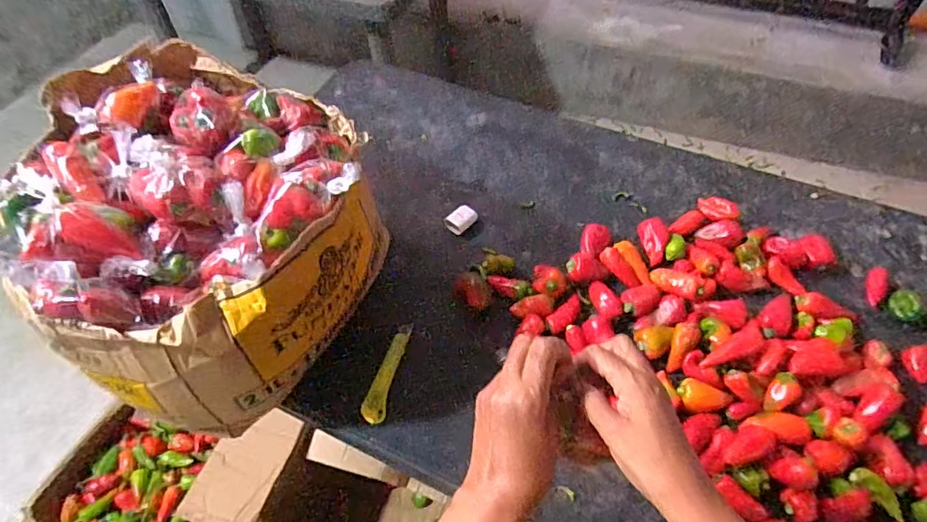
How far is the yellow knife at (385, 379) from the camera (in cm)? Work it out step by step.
Edges: (403, 325), (372, 425)
Physical size parallel to the image plane ≈ 14.7 cm
Size in pixels = √((403 - 372)² + (425 - 325)²) = 105 px
Focal length ≈ 500 px
Distance = focal length · physical size / size in pixels = 500 · 14.7 / 105 = 70.0 cm
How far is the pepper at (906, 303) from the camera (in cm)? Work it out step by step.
Edges: (886, 307), (926, 307)
Physical size parallel to the image plane ≈ 6.0 cm
Size in pixels = 926 - 886 = 40 px
Distance = focal length · physical size / size in pixels = 500 · 6.0 / 40 = 75.0 cm
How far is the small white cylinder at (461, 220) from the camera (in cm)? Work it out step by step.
Edges: (448, 229), (473, 209)
Physical size parallel to the image plane ≈ 5.5 cm
Size in pixels = √((473 - 448)² + (229 - 209)²) = 32 px
Distance = focal length · physical size / size in pixels = 500 · 5.5 / 32 = 85.9 cm
